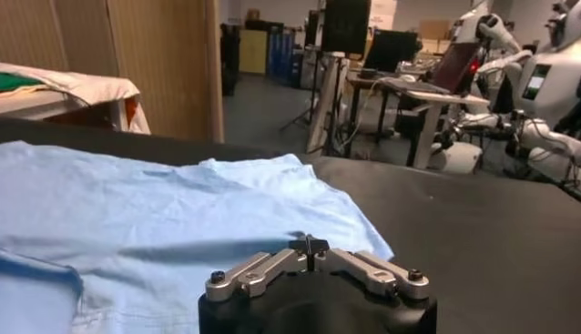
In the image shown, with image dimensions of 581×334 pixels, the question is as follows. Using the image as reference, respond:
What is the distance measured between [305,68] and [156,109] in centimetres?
442.1

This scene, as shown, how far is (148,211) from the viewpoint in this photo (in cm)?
34.2

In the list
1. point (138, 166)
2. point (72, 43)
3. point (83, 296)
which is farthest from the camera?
point (72, 43)

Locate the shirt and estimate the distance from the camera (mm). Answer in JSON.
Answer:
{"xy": [162, 209], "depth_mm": 346}

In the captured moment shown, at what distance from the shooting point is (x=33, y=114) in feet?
2.62

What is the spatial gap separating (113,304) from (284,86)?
6.26 metres

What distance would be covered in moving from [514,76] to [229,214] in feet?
6.05

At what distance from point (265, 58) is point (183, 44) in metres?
4.82

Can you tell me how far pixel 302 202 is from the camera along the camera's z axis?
37.9 centimetres

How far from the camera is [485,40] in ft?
7.45

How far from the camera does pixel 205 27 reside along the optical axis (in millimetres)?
1770

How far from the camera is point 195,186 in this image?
398mm

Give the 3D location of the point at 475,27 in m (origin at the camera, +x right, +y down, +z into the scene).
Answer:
(1.410, -1.058, 2.269)

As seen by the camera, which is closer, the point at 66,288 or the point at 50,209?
the point at 66,288

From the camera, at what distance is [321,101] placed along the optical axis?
2578 millimetres

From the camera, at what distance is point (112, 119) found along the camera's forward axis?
1.16 m

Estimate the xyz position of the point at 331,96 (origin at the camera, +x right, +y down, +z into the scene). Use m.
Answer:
(0.323, -0.565, 2.403)

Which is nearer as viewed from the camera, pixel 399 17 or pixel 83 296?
pixel 83 296
